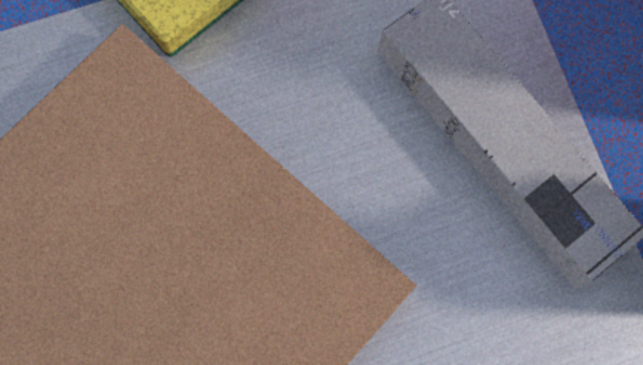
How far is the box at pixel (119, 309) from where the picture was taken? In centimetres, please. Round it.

I'd estimate 53 cm.

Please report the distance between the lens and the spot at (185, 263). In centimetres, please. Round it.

Roughly 54 cm from the viewpoint.

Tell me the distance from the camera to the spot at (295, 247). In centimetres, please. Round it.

54 cm from the camera.

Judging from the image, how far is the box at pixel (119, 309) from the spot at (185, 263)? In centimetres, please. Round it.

I'd say 4 cm.

